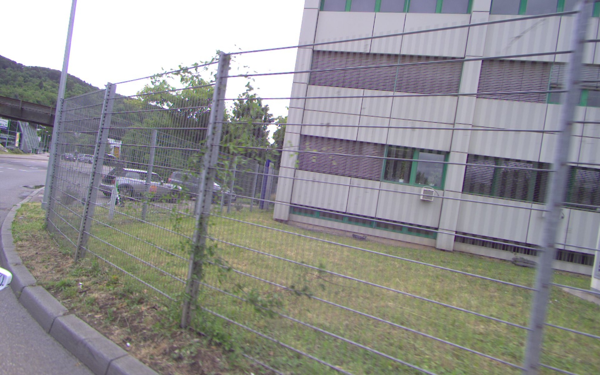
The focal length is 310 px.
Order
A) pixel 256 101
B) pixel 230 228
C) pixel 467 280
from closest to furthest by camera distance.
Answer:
pixel 256 101 < pixel 467 280 < pixel 230 228

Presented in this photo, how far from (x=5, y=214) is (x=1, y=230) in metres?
2.80

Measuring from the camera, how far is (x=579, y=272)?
12.4 meters

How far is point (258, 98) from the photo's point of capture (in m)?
2.63

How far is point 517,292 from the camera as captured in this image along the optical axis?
20.1ft

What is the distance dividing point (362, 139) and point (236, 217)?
6.67 meters

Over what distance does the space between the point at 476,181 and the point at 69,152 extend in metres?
14.3

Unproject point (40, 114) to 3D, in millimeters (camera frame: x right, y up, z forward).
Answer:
(-27229, 8123, 32133)

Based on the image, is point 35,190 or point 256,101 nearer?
point 256,101

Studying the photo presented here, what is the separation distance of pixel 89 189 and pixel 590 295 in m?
9.46

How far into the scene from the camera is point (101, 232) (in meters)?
6.39

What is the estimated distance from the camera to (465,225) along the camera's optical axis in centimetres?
1327

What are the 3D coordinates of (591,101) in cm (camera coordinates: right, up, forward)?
(141, 44, 150)

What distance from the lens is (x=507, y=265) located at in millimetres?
11789

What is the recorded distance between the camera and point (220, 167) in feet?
8.94

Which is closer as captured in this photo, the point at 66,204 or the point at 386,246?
the point at 66,204

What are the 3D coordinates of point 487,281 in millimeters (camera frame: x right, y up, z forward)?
(4204, -1843, 6947)

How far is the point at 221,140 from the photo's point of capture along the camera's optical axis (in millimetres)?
2780

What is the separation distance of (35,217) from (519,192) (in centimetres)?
1677

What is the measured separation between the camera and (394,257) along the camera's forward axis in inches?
337

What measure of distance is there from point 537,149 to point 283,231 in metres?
11.0

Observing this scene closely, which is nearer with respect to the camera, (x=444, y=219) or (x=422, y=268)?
(x=422, y=268)

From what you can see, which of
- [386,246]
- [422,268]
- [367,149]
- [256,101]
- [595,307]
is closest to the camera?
[256,101]
